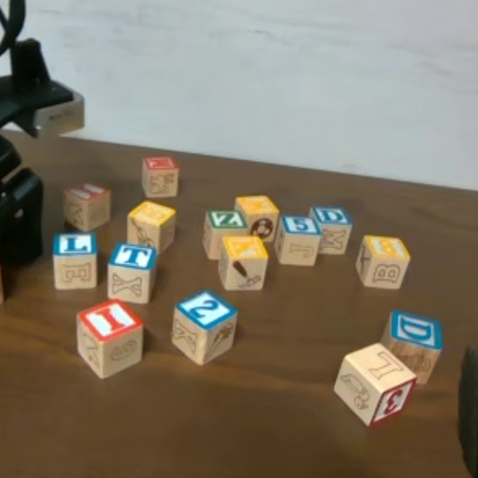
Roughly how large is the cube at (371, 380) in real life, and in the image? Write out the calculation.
True size ≈ 4.6 cm
Opposite edges: (347, 355), (402, 411)
Apparent size = √((402 - 347)² + (411 - 355)²) = 78 px
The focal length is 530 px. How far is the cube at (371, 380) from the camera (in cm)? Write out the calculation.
Depth = focal length × true size / apparent size = 530 × 4.6 / 78 = 31.3 cm
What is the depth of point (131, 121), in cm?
61.2
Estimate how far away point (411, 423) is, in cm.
31.0
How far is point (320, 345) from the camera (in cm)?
36.1
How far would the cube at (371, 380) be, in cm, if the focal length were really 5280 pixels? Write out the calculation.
Depth = focal length × true size / apparent size = 5280 × 4.6 / 78 = 311.4 cm
